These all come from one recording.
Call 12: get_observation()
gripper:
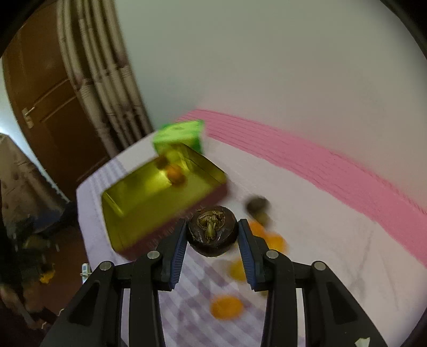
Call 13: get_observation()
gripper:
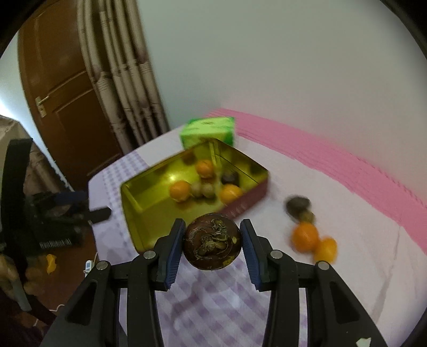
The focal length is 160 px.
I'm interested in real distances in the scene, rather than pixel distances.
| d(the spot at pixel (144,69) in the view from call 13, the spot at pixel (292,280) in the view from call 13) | 50 inches |
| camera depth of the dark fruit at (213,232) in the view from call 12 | 4 inches |
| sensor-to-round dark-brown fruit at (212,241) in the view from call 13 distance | 4 inches |
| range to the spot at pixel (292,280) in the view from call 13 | 2 inches |
